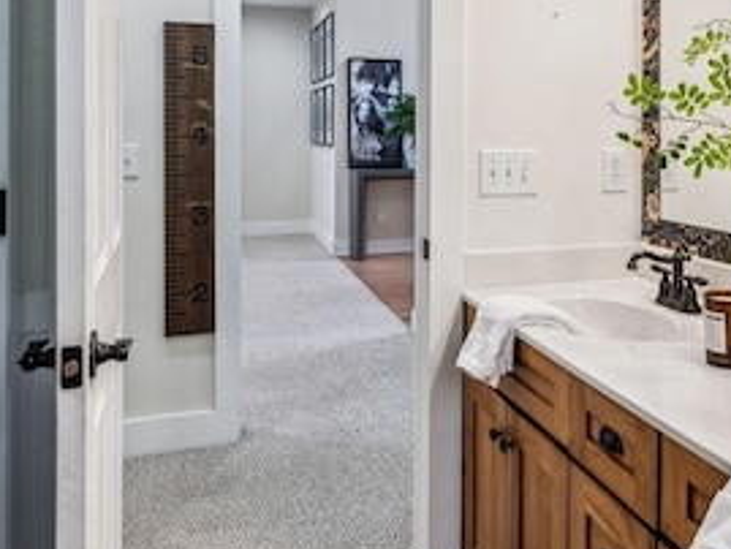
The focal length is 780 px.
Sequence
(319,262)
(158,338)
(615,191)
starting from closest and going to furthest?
(615,191), (158,338), (319,262)

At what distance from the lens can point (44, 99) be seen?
1.77 metres

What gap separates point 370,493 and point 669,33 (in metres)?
1.83

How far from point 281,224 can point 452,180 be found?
7.46 metres

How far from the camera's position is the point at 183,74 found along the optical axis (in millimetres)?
3103

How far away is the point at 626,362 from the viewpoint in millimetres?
1399

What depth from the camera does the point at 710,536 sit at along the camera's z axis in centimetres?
85

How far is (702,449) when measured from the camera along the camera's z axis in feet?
3.36

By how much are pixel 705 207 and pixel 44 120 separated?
61.1 inches

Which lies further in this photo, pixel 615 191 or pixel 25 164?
pixel 615 191

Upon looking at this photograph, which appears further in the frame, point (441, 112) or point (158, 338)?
point (158, 338)

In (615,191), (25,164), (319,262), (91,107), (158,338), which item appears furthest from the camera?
(319,262)

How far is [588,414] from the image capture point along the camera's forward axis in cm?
139

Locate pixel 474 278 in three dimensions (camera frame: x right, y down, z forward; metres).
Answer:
(0.30, 0.01, 2.07)

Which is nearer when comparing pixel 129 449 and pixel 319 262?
pixel 129 449

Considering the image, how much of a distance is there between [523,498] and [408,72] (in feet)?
21.2

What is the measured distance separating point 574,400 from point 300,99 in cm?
817

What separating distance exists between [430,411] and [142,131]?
5.46 feet

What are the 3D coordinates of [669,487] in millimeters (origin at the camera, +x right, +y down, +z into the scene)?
(452, 312, 1137)

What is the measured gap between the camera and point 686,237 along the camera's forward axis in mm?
1952

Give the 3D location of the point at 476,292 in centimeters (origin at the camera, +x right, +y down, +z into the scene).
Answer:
(30, 4, 206)

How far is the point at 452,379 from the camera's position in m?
2.13

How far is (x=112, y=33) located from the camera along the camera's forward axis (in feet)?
5.54
